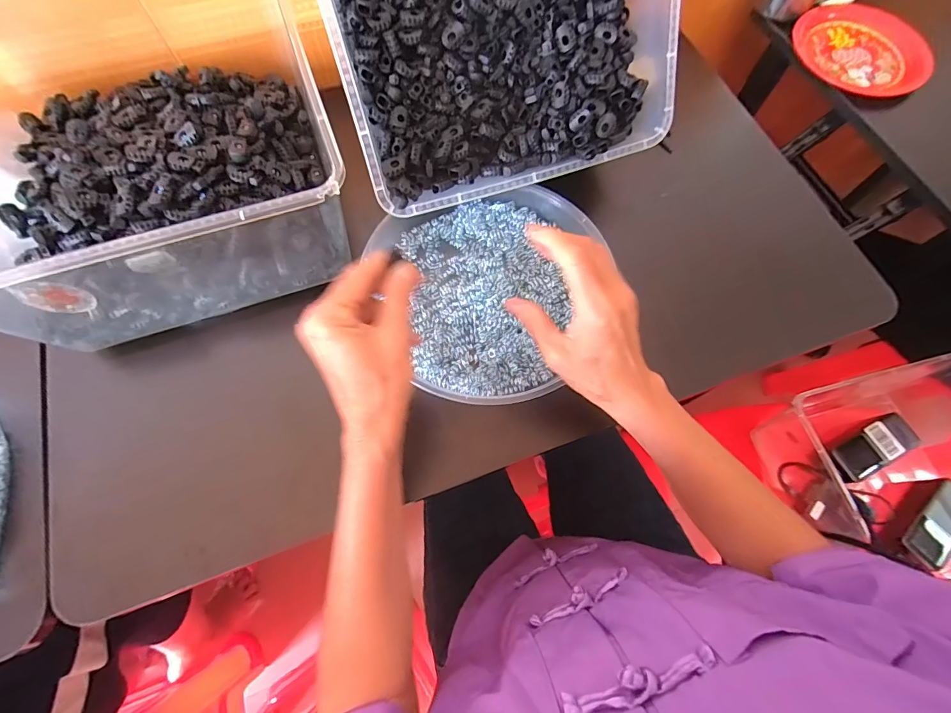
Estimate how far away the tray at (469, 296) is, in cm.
41.2
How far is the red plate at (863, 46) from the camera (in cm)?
56.5
